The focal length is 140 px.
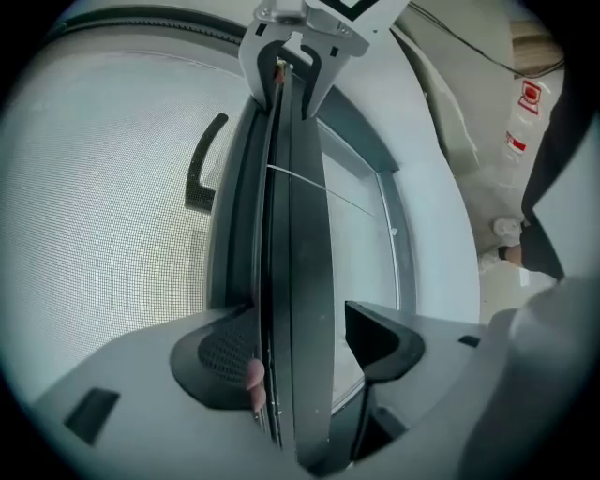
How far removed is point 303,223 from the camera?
123 mm

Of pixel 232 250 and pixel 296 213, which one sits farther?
pixel 296 213

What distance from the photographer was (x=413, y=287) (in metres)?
0.506

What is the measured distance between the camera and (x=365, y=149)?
53.2cm

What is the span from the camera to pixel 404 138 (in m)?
0.459

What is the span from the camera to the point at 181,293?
0.382ft

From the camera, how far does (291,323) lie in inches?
3.99

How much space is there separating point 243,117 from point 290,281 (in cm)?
16.6

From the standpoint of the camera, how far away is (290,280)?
4.80 inches

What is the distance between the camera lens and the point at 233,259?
88mm

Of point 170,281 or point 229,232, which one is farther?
point 170,281

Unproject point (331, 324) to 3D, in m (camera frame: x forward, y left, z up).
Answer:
(0.154, -0.038, -0.105)

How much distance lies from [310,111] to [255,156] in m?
0.103

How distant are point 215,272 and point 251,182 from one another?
0.233ft

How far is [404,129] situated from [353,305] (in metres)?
0.721

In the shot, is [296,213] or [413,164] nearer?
[296,213]

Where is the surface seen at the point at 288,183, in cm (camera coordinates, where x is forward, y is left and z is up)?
(12.0, 1.0, 4.8)

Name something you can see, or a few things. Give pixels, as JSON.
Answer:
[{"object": "red-and-white label", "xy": [529, 95]}]
